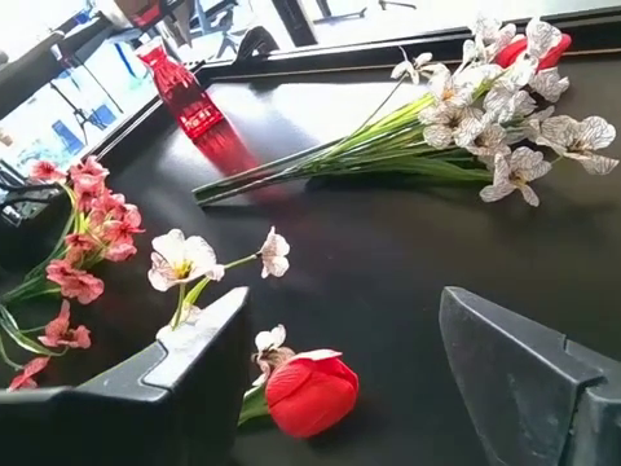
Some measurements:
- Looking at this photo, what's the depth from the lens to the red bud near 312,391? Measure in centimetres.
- 19 centimetres
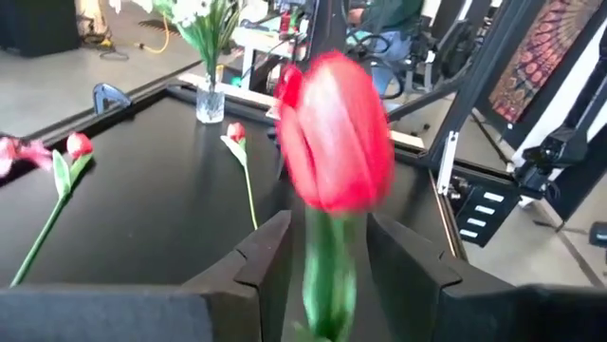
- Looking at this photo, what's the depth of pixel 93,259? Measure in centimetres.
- 38 centimetres
